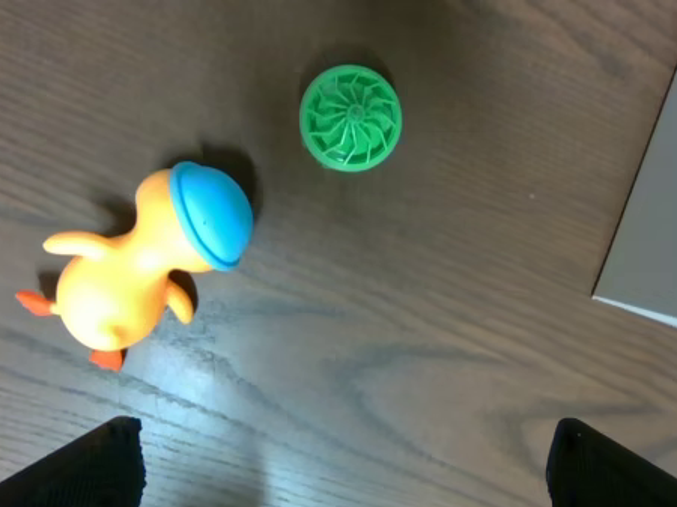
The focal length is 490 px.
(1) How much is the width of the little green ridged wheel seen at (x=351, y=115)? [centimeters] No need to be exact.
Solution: 5 centimeters
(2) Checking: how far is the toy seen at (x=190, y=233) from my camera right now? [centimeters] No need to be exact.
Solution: 21 centimeters
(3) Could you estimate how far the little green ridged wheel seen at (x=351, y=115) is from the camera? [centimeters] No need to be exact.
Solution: 24 centimeters
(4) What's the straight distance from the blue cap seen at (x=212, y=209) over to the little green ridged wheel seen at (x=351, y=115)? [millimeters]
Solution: 82 millimeters
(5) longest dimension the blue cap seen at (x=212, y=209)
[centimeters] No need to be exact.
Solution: 5 centimeters
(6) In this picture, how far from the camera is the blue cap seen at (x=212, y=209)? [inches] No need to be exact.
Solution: 9 inches
